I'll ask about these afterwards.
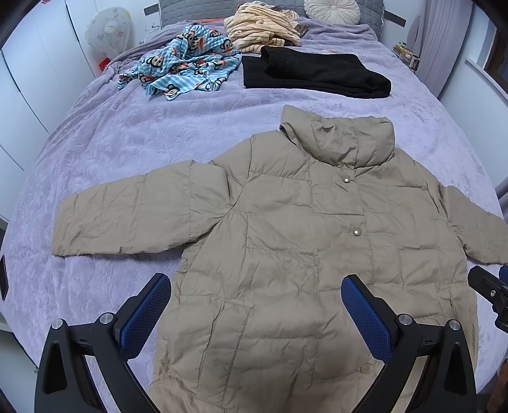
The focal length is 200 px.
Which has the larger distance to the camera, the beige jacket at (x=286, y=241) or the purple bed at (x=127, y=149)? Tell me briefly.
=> The purple bed, I'd say.
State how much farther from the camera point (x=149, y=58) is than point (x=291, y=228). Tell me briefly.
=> 188 millimetres behind.
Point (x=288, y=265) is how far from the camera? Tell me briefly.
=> Approximately 268 millimetres.
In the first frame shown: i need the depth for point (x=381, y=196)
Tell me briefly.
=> Close to 318 millimetres.
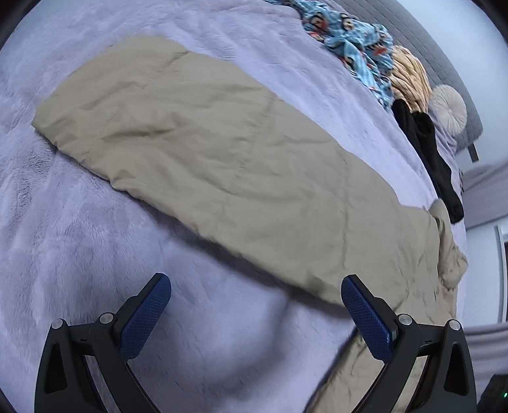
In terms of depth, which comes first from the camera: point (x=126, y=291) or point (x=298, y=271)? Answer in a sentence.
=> Pretty sure it's point (x=126, y=291).
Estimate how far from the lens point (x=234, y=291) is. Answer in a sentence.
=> It's 119 millimetres away.
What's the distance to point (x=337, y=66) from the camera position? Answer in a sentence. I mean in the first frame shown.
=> The depth is 550 millimetres.
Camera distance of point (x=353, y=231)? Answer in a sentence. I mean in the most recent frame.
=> That's 151 millimetres.
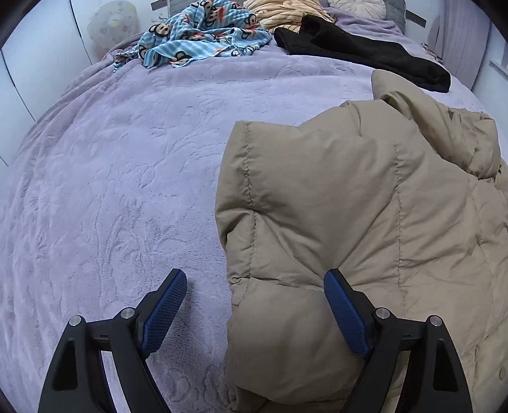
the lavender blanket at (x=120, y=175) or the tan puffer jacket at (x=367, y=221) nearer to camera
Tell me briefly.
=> the tan puffer jacket
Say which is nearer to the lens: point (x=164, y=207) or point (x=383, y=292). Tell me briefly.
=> Point (x=383, y=292), by the look of it.
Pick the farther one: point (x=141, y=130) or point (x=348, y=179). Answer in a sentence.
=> Point (x=141, y=130) is the farther one.
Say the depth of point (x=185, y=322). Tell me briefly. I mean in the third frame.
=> 108 millimetres, roughly.
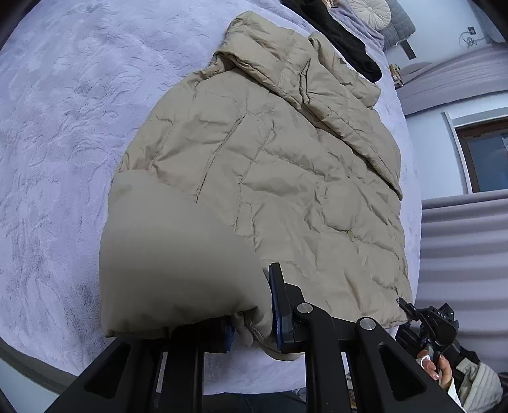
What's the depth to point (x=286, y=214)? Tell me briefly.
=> Roughly 205 millimetres from the viewpoint.
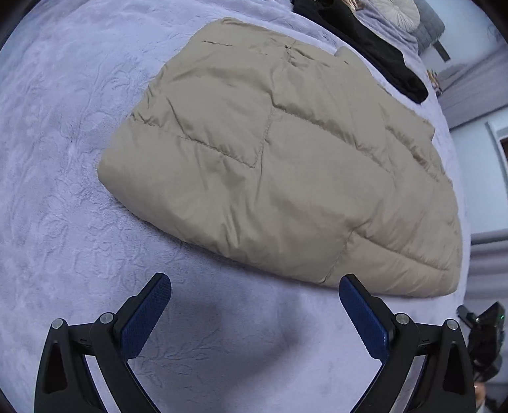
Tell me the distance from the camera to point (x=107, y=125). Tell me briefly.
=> Roughly 143 millimetres from the viewpoint.
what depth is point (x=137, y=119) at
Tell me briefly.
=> Roughly 124 millimetres from the viewpoint.
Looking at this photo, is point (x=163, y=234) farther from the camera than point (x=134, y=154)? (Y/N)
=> Y
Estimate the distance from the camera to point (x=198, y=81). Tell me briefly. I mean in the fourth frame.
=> Roughly 200 millimetres.
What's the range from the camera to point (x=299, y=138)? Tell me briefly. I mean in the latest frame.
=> About 145 millimetres.
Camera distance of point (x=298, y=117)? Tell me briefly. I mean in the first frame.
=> 354 millimetres from the camera.
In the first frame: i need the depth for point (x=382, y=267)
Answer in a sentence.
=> The depth is 249 millimetres.
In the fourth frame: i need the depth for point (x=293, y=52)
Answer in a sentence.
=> It's about 275 millimetres away.
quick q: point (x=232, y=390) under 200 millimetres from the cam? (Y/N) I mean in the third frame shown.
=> Y
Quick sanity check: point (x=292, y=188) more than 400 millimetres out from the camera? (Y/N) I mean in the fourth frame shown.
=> N
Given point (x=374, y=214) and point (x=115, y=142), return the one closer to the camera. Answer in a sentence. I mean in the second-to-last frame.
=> That would be point (x=115, y=142).
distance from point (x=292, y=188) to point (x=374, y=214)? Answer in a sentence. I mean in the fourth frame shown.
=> I get 194 millimetres.
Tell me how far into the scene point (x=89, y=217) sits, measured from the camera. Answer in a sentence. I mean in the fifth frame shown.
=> It's 126 millimetres away.
